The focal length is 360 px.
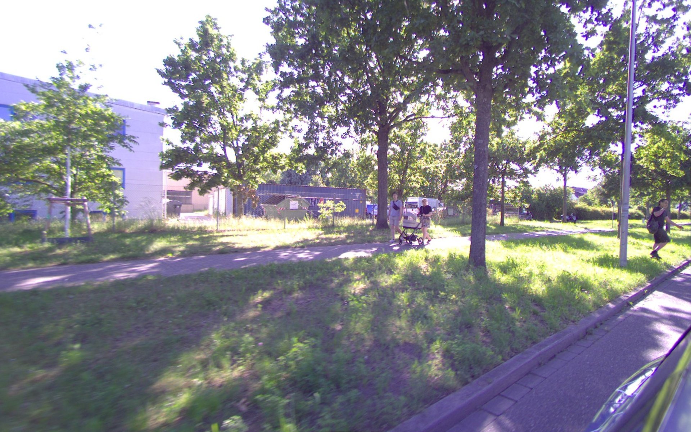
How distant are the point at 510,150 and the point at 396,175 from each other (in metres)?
7.75

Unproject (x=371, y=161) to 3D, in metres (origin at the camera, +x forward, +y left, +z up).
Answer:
(25.14, -2.14, 3.43)

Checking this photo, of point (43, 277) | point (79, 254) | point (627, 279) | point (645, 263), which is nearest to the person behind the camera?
point (43, 277)

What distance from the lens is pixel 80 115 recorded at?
9.54 m

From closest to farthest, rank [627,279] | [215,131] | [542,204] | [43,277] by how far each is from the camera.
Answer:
[43,277], [627,279], [215,131], [542,204]

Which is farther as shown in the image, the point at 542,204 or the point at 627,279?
the point at 542,204

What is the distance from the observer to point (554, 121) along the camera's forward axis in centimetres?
1482

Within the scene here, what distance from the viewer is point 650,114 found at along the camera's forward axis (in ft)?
45.8

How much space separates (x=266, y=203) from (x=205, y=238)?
1457 centimetres

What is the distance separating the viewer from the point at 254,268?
6.77m

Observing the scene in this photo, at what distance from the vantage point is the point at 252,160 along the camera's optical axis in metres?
15.7

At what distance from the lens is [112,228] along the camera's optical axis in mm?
12472

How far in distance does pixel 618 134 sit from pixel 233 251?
1658cm

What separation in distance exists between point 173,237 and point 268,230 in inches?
190

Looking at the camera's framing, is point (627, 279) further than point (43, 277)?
Yes

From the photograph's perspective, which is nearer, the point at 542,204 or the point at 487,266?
the point at 487,266

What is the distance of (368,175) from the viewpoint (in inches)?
1014

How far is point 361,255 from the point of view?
8723 mm

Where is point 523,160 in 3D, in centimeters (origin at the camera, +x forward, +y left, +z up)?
(2233, -1142, 310)

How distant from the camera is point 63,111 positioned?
8669mm

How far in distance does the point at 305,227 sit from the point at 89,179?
352 inches

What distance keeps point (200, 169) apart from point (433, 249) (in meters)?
10.4

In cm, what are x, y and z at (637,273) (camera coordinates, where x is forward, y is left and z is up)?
(737, -611, -122)
